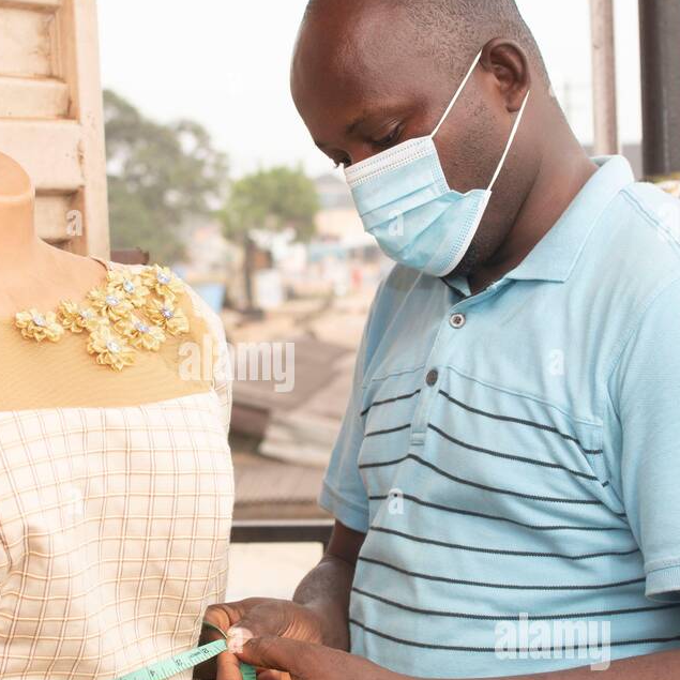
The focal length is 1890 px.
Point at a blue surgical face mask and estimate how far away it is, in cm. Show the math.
Position in the image: (422, 198)
Edge pixels: (397, 262), (481, 50)
Apparent span = sqrt((481 - 397)^2 + (262 - 50)^2) = 228 px
Real span: about 16.1 cm
Depth = focal length * real span / apparent span = 1890 * 16.1 / 228 = 133.5 cm
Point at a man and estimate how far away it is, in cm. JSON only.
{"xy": [534, 462], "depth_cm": 127.3}
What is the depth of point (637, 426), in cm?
121.6
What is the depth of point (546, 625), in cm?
127.9
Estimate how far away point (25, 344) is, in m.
1.31
